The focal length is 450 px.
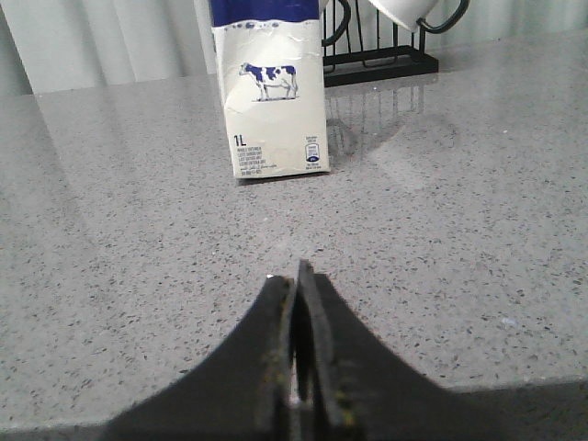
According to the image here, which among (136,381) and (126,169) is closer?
(136,381)

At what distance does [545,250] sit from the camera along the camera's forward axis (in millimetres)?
232

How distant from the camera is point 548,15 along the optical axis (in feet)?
2.439

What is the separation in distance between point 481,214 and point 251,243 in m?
0.139

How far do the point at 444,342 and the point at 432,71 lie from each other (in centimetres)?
47.0

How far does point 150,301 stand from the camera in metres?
0.233

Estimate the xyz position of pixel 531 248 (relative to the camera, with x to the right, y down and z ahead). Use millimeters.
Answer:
(122, 25, 234)

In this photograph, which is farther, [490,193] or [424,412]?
[490,193]

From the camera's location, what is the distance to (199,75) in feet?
2.427

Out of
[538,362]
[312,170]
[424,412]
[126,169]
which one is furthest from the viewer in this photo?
[126,169]

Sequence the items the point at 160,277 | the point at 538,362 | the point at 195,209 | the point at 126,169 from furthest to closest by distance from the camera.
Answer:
the point at 126,169 → the point at 195,209 → the point at 160,277 → the point at 538,362

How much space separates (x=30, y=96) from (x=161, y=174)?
0.515 m

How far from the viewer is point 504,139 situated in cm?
36.5

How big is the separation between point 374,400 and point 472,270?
0.586ft

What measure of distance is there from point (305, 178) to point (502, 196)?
136 mm

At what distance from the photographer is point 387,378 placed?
0.069 m

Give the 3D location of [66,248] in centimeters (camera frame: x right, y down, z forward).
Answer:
(-14.7, 3.1, 29.1)

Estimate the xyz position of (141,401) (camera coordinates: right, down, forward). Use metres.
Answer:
(-0.060, 0.078, 0.176)

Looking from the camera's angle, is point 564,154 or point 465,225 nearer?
point 465,225

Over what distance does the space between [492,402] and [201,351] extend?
0.385ft

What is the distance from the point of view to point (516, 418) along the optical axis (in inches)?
6.48

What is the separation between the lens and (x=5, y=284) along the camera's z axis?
26.3cm

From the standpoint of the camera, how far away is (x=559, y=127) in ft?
1.219
